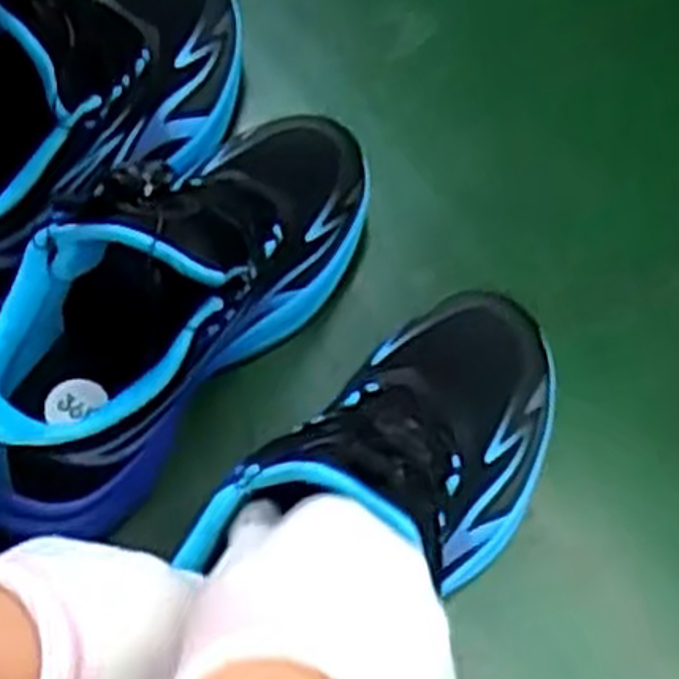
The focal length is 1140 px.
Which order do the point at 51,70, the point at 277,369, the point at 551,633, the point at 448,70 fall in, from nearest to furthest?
the point at 51,70 → the point at 551,633 → the point at 277,369 → the point at 448,70

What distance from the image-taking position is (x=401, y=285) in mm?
535

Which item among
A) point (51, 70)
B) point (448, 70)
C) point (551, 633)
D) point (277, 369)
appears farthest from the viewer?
point (448, 70)

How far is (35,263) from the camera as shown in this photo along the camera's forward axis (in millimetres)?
438

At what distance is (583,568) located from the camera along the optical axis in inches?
19.36

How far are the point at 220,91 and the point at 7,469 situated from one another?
22.0cm

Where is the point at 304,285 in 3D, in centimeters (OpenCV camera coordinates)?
(-1.6, -2.4, 50.9)

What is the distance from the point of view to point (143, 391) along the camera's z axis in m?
0.428

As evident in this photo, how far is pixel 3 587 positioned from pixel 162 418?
0.125 metres

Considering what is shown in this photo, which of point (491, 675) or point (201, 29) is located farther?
point (201, 29)

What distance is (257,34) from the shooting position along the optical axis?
0.621m

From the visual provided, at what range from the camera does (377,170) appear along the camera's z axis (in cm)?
59.0

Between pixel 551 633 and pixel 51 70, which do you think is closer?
pixel 51 70

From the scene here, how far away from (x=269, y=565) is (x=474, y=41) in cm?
34.6

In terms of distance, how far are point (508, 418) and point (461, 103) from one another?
0.685 ft

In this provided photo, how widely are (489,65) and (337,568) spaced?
0.337 m

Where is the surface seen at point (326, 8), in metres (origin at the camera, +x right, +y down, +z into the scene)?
(-0.007, -0.176, 0.598)

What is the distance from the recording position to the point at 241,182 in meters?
0.499

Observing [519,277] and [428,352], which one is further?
[519,277]

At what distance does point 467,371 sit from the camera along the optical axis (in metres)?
0.458

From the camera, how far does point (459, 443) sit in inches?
17.73

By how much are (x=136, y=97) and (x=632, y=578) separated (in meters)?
0.299

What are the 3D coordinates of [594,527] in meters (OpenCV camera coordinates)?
(0.110, 0.081, 0.503)
